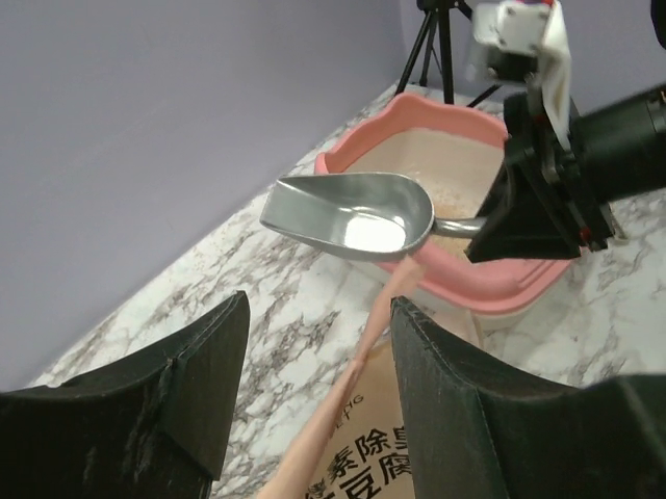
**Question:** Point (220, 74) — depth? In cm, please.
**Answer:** about 67.2 cm

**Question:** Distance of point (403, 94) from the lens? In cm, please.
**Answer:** about 62.6 cm

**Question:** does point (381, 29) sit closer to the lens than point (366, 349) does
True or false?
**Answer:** false

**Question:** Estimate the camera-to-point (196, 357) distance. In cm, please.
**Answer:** about 9.3 cm

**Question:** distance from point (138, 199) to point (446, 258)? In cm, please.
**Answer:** about 50.1 cm

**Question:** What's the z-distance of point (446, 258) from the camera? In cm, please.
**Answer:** about 46.4 cm

